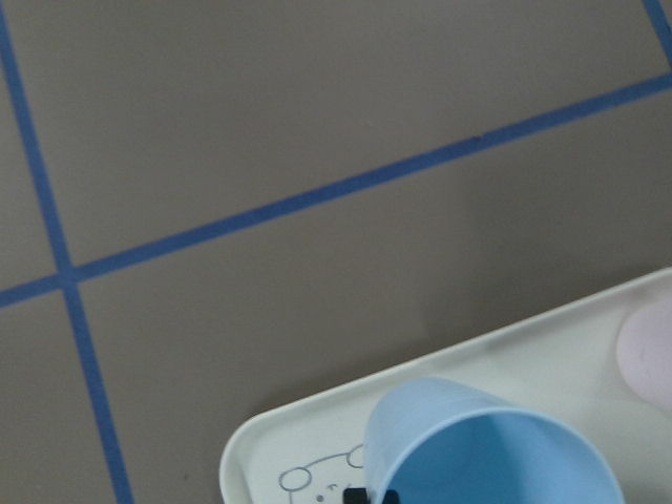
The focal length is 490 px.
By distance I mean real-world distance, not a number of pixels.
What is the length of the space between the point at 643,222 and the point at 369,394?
19.2 centimetres

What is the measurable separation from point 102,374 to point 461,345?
0.691 ft

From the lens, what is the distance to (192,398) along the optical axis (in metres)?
0.286

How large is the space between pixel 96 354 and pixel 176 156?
5.07 inches

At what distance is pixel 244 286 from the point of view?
0.293 m

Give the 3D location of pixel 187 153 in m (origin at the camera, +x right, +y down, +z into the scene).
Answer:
(-0.093, -0.063, 0.304)

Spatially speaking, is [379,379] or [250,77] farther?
[250,77]

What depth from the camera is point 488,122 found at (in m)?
0.301

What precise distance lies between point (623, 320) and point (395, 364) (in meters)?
0.134

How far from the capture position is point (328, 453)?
0.910 feet

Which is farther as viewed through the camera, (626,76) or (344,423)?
(626,76)

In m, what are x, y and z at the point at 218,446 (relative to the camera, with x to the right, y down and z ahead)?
(-0.068, 0.111, 0.282)

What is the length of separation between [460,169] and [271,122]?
4.74 inches

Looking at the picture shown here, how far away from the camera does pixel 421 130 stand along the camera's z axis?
0.301 metres

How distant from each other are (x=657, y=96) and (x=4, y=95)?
411 millimetres

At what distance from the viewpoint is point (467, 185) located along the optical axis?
11.66 inches

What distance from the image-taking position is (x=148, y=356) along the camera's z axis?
0.290m

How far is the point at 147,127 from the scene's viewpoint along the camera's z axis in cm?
30.7

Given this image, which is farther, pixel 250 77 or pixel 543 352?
pixel 250 77

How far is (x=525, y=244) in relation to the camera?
0.291 metres

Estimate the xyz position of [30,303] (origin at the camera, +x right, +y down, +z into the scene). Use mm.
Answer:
(-185, 30, 295)
